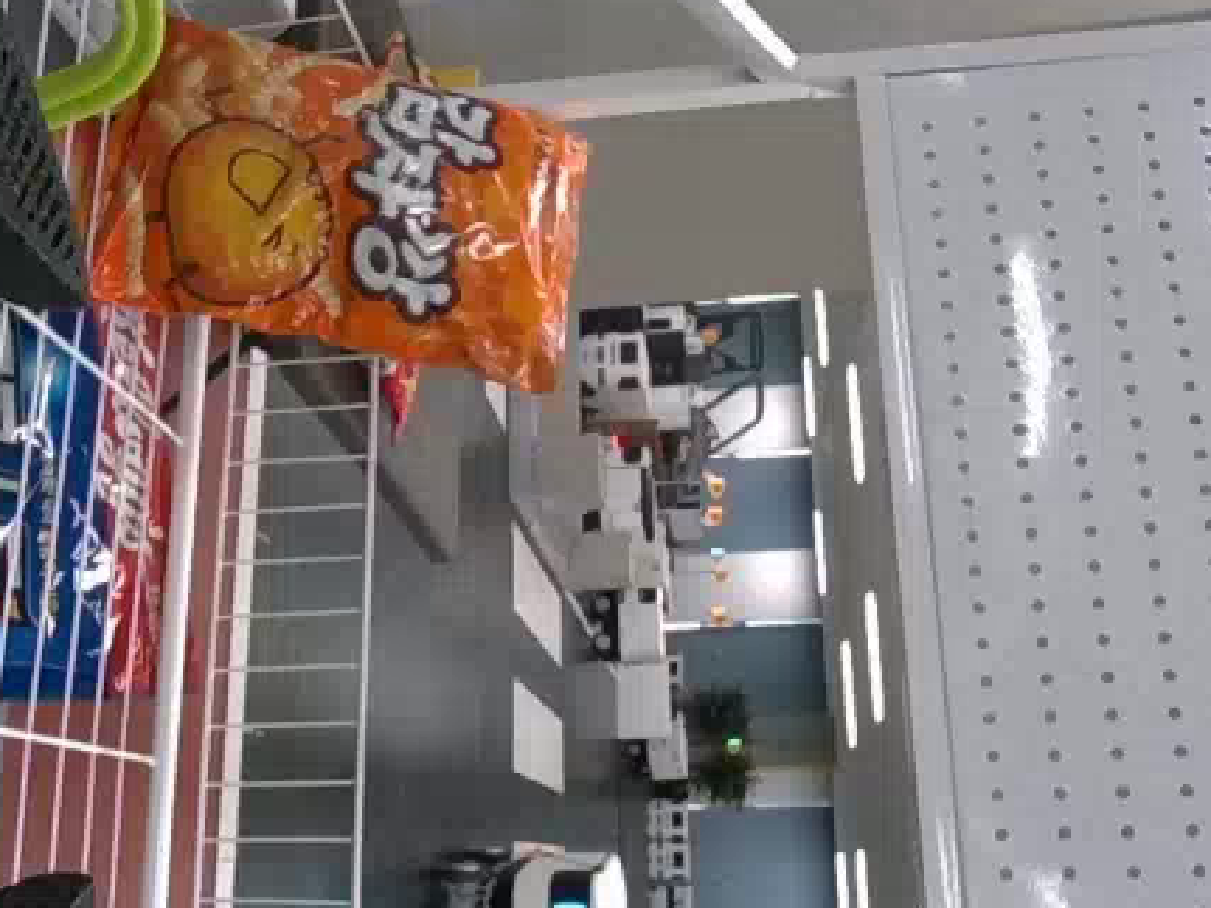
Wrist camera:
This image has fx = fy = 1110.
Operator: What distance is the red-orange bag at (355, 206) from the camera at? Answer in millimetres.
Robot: 495 mm
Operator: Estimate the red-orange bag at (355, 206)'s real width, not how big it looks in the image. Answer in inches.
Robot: 5.1 in
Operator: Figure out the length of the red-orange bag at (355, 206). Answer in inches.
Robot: 8.6 in
